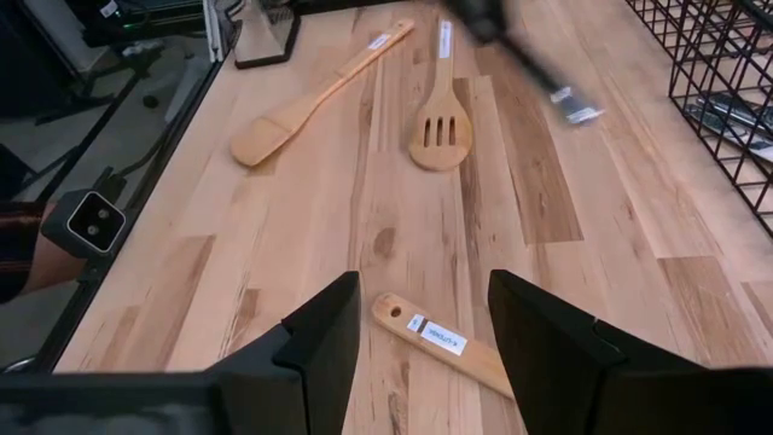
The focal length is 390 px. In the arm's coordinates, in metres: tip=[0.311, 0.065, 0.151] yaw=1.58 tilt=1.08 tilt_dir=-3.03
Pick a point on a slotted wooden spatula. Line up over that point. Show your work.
Slotted wooden spatula: at (437, 125)
Spot straight below the gripper: (466, 426)
Gap right in the image ≈ 0.003 m
Gap up in the image ≈ 0.268 m
Image right, in the arm's axes = (cos(yaw), sin(yaw)) = (cos(1.58), sin(1.58)) = (-0.009, 1.000)
Image up, in the arm's axes = (-sin(yaw), cos(yaw)) = (-1.000, -0.009)
Move = gap right × image right + gap up × image up = 0.003 × (-0.009, 1.000) + 0.268 × (-1.000, -0.009) = (-0.268, 0.001) m
Goal = tip + move = (0.311, 0.065) + (-0.268, 0.001) = (0.043, 0.066) m
Distance to move = √((-0.268)² + 0.001²) = 0.268 m
Already lined up (within 0.02 m)? 0.268 ≥ 0.02, so no
